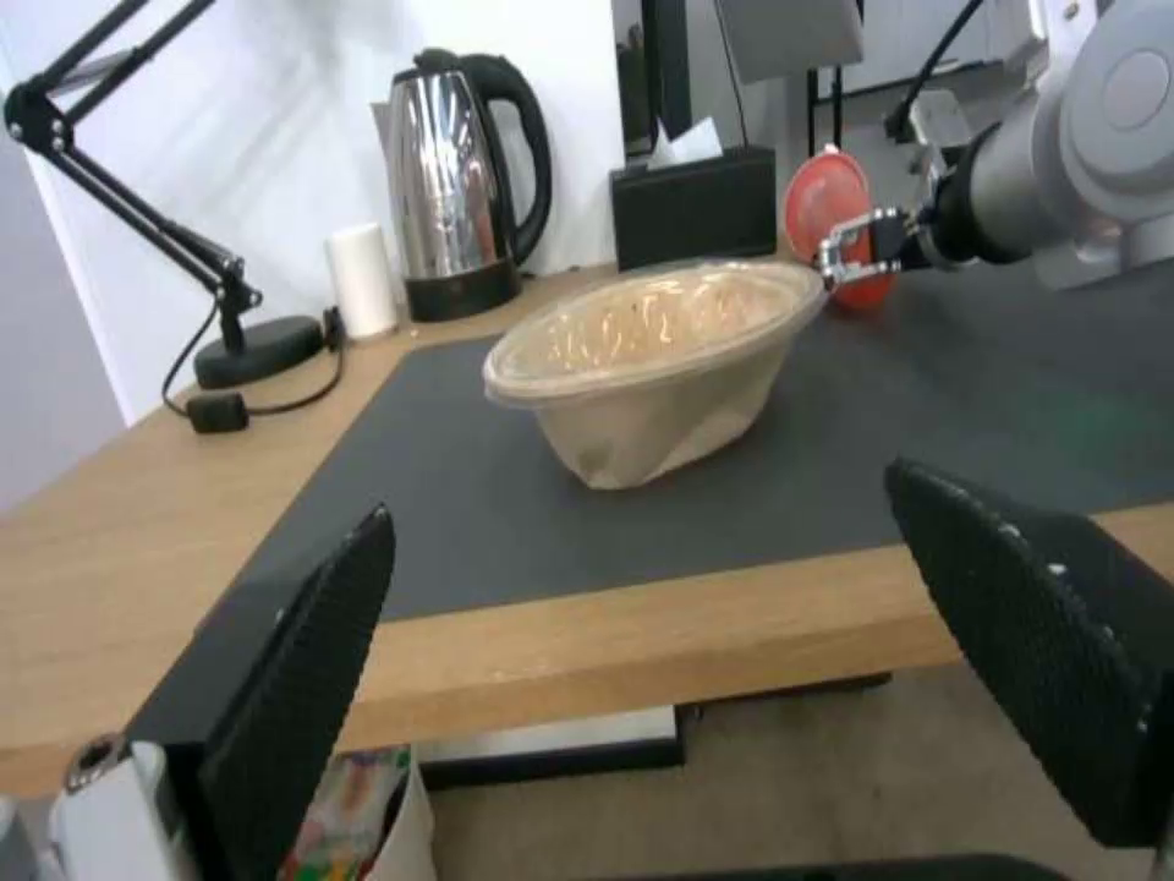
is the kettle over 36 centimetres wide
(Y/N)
N

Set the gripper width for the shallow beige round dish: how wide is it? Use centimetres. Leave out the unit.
16.6

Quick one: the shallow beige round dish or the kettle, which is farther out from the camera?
kettle

